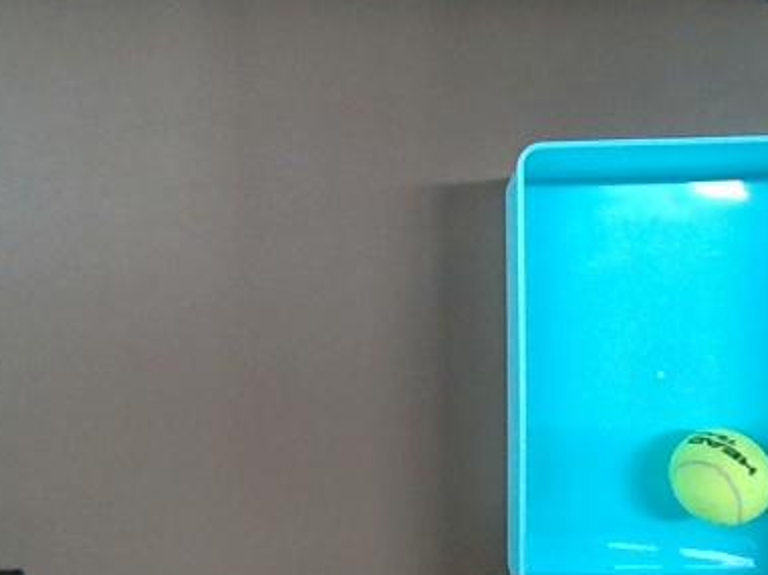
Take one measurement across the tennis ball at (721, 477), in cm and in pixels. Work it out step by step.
Actual size ≈ 6.2 cm
Edges: (708, 518), (737, 432)
Size in the image = √((737 - 708)² + (518 - 432)²) = 91 px
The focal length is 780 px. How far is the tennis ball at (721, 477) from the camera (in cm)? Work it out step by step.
Distance = focal length × actual size / size in the image = 780 × 6.2 / 91 = 53.1 cm
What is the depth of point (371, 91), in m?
0.58
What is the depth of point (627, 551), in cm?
58.6
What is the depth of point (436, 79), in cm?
58.0
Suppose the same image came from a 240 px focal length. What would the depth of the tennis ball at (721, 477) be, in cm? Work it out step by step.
Distance = focal length × actual size / size in the image = 240 × 6.2 / 91 = 16.4 cm
